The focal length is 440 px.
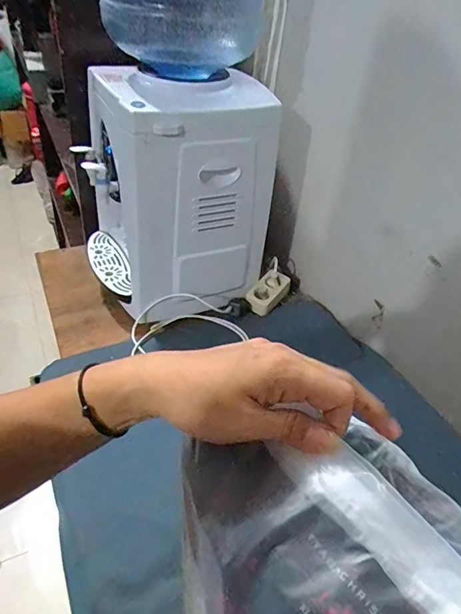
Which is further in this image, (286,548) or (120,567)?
(120,567)

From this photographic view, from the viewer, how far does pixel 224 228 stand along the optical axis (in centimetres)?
83.1

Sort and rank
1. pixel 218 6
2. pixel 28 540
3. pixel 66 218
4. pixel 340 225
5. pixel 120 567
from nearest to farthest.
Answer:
1. pixel 120 567
2. pixel 218 6
3. pixel 340 225
4. pixel 28 540
5. pixel 66 218

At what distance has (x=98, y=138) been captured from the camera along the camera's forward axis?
851 mm

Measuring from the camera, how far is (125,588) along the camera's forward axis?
20.13 inches

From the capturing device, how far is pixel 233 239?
859mm

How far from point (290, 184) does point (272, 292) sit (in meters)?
0.243

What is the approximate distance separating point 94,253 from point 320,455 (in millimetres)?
828

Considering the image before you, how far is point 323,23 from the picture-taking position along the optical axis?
79.8 centimetres

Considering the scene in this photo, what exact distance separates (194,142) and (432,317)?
1.576 ft

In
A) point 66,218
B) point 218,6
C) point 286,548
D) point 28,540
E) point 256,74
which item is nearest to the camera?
point 286,548

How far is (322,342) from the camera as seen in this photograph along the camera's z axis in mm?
889

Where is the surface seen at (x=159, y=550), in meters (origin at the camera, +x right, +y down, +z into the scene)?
(-0.086, 0.296, 0.532)

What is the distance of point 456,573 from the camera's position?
21.3cm

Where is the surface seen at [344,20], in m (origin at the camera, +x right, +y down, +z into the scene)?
(0.196, -0.494, 0.755)

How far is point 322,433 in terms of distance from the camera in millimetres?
250

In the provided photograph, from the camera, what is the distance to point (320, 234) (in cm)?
97.6

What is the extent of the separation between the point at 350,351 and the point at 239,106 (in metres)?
0.490

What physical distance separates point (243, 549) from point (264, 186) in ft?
2.289

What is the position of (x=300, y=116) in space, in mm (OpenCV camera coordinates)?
(144, -392, 898)

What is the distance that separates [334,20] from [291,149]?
24.6cm

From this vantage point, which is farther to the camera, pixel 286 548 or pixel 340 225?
pixel 340 225

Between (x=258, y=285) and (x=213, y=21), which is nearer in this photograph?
(x=213, y=21)
